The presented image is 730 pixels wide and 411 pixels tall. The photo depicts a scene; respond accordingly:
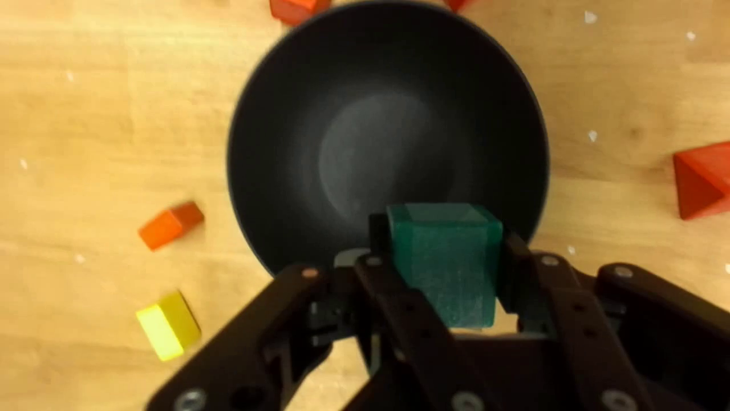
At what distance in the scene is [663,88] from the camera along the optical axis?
0.27m

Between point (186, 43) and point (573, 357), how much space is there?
0.958 ft

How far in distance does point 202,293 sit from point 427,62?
0.23 metres

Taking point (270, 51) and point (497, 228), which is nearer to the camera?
point (497, 228)

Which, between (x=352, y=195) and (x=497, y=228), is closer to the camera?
(x=497, y=228)

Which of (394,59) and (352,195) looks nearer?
(394,59)

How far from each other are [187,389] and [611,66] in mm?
293

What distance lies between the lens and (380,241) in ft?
0.47

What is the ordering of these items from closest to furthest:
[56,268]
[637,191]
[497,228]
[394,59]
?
1. [497,228]
2. [394,59]
3. [637,191]
4. [56,268]

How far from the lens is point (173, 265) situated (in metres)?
0.31

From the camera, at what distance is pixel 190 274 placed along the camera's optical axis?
309 millimetres

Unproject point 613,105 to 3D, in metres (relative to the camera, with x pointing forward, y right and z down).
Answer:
(0.270, 0.159, -0.066)

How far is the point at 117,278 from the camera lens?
12.34 inches

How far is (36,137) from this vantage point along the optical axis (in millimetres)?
298

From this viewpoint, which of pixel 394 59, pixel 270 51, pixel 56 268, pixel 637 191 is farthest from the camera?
pixel 56 268

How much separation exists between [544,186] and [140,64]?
26.9 centimetres

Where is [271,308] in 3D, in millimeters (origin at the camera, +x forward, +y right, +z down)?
(102, -23, 24)

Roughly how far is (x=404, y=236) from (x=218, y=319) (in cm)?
22.7

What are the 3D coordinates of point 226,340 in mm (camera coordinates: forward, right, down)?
(91, -31, 29)

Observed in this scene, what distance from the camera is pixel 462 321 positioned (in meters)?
0.14

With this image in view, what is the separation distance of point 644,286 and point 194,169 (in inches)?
10.71

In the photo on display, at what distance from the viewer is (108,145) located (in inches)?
11.66

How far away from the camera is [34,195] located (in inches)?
12.05
